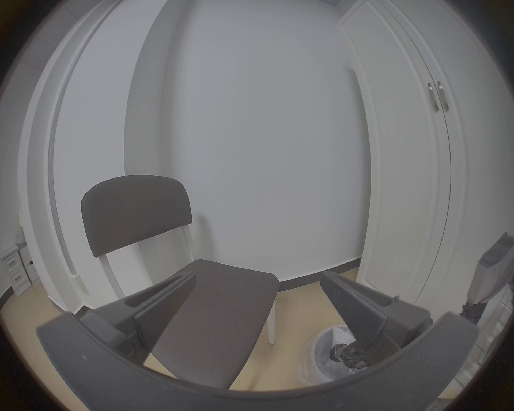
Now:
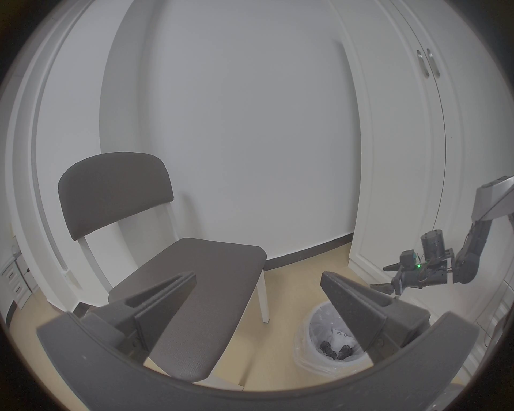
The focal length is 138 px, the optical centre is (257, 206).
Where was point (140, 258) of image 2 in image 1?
[155, 277]
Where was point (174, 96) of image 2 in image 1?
[196, 122]
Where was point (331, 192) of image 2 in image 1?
[340, 219]
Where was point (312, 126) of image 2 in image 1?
[324, 156]
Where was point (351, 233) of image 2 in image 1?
[359, 258]
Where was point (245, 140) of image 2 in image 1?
[261, 168]
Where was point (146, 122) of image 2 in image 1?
[168, 145]
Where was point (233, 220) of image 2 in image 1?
[245, 243]
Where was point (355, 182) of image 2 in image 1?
[364, 208]
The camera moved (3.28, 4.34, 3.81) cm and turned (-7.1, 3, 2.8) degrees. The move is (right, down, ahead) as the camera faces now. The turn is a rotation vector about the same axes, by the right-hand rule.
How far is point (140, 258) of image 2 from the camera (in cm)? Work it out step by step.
In image 1: (155, 277)
Lens distortion: too large to triangulate
Depth ~ 42.2 cm
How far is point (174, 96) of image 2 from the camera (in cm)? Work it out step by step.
In image 1: (196, 122)
Lens distortion: too large to triangulate
Depth ~ 48.8 cm
